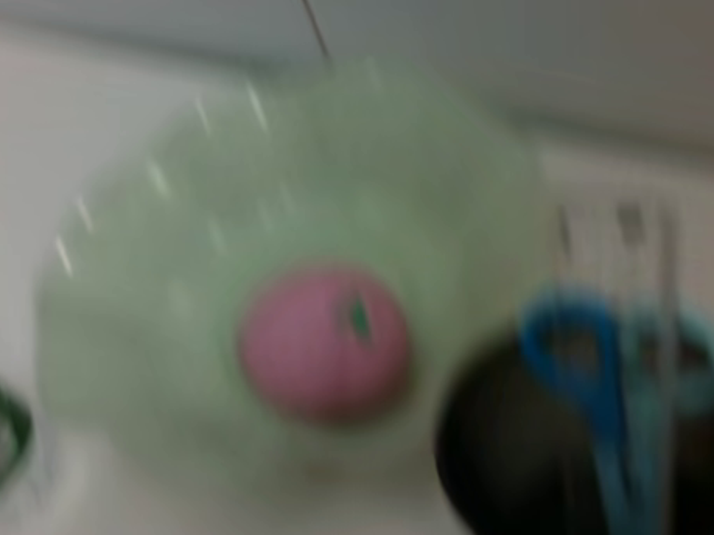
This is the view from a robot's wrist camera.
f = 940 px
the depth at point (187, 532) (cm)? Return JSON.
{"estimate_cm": 38.4}
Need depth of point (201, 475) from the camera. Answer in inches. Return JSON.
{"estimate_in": 15.7}
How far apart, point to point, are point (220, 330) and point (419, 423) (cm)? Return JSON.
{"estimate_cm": 11.3}
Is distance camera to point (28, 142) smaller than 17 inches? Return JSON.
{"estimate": false}
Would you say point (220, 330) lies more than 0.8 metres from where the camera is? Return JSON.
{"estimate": false}
